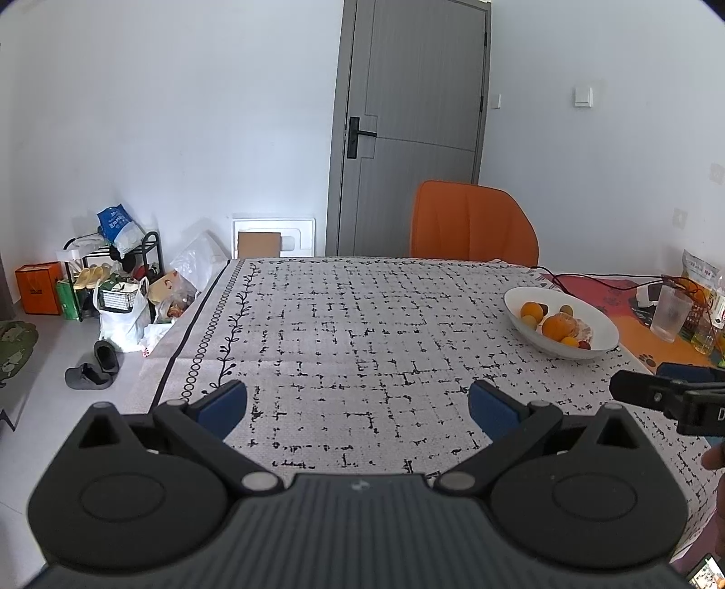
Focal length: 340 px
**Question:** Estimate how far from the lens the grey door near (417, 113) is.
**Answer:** 1.68 metres.

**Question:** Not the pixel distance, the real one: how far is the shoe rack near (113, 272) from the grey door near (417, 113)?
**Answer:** 1.96 metres.

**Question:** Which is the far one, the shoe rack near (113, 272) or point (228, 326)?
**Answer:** The shoe rack near (113, 272).

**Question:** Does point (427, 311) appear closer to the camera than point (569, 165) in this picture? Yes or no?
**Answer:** Yes.

